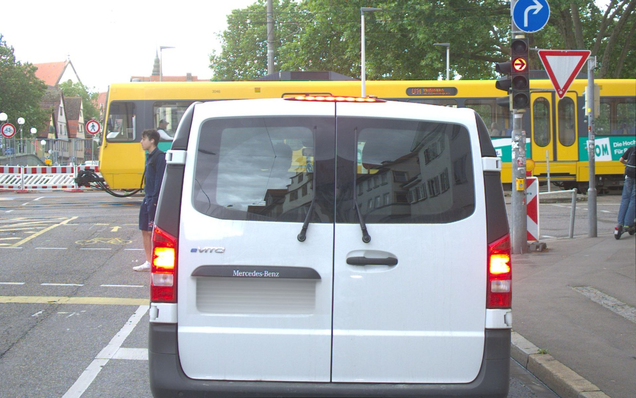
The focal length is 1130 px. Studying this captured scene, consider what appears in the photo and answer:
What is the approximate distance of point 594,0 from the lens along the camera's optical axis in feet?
141

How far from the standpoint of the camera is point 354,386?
548 centimetres

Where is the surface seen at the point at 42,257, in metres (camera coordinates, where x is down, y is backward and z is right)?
(0.91, -16.53, -3.98)

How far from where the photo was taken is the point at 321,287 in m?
5.41

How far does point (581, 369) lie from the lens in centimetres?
821

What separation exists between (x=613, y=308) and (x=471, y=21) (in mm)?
31015

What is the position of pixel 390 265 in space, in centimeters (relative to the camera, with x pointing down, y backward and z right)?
(34, -544, 35)

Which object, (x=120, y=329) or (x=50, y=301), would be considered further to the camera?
(x=50, y=301)

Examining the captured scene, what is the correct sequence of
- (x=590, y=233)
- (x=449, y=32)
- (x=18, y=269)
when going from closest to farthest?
(x=18, y=269), (x=590, y=233), (x=449, y=32)

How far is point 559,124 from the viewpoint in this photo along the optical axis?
35.4 metres

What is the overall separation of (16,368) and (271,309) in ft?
12.0

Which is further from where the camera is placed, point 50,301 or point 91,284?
point 91,284

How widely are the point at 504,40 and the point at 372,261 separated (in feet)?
144

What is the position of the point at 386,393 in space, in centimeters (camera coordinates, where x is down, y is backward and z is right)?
(95, -548, 34)

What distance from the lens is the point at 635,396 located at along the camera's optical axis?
7215mm

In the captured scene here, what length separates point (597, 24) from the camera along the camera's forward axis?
51016 mm

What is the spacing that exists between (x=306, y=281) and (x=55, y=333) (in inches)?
205

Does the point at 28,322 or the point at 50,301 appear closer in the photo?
the point at 28,322

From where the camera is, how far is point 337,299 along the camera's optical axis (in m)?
5.47

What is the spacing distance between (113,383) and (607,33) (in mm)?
46708

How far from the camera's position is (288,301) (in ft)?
18.1

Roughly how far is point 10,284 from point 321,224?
28.8 ft

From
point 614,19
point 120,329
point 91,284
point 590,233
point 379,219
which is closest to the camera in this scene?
point 379,219
